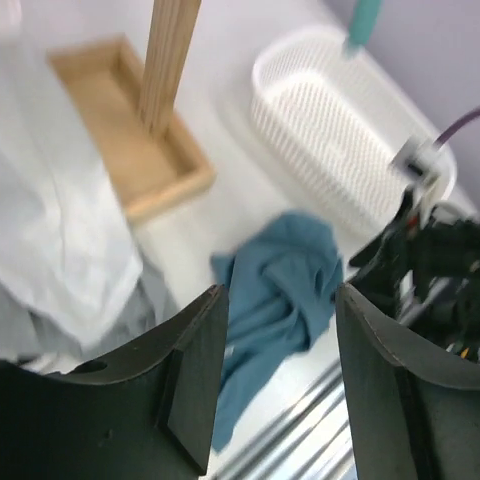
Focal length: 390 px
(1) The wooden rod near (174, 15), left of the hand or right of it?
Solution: Left
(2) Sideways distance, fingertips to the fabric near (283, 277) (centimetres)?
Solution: 0.4 cm to the right
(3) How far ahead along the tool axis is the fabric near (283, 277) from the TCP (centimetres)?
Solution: 20.3 cm
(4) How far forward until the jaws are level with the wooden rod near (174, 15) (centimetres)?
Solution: 31.3 cm
